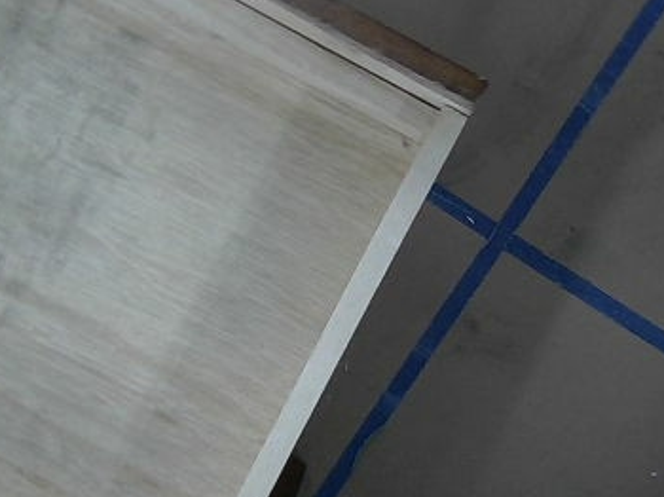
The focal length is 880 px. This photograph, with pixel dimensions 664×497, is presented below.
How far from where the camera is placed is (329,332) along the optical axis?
0.307 metres

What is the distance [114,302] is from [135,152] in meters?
0.057

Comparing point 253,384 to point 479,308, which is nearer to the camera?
point 253,384

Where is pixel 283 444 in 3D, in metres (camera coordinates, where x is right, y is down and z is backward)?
(-0.016, 0.068, -0.309)

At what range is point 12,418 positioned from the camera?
0.345 m

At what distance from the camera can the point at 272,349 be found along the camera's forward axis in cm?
33.7

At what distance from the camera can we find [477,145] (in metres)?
0.434

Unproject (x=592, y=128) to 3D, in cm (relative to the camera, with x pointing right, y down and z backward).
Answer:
(12.9, -6.0, -42.4)

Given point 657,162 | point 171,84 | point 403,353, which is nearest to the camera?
point 171,84

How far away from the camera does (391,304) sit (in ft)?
1.485

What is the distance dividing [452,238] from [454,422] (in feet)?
0.320

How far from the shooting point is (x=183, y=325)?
0.339 m

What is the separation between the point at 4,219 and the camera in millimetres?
344

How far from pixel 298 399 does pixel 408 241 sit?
154 millimetres

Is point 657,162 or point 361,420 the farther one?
point 361,420

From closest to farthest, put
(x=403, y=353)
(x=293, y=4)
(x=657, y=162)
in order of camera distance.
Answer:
(x=293, y=4) < (x=657, y=162) < (x=403, y=353)

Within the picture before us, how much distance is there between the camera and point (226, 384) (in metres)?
0.339

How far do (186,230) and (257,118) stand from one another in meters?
0.050

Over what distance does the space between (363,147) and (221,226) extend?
6.1 cm

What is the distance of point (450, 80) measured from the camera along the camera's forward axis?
271mm

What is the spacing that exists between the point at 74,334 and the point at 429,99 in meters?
0.160

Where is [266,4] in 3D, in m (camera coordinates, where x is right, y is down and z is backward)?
(-0.021, -0.078, -0.285)
